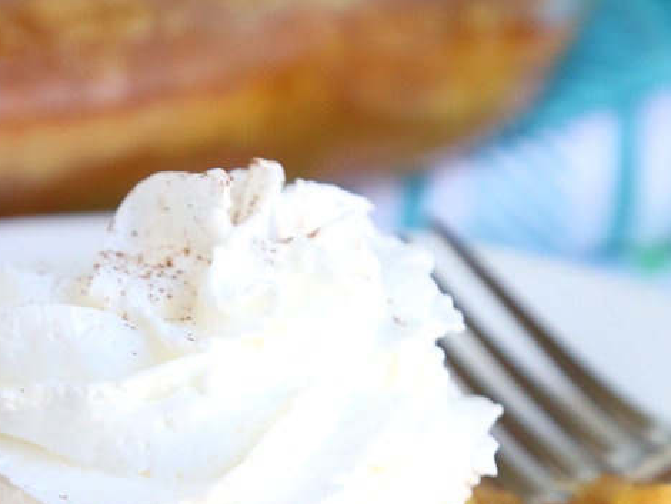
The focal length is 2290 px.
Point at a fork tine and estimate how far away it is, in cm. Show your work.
Location: (553, 349)
Edge pixels: (427, 223), (658, 443)
Size in pixels = √((658 − 427)² + (443 − 223)²) = 319 px
Real size ≈ 3.8 cm
Depth = focal length × real size ÷ size in pixels = 2290 × 3.8 ÷ 319 = 27.3 cm
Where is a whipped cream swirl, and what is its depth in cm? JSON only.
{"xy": [223, 406], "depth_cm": 22.4}
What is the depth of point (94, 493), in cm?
22.2
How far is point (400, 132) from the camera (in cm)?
34.3
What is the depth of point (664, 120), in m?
0.350
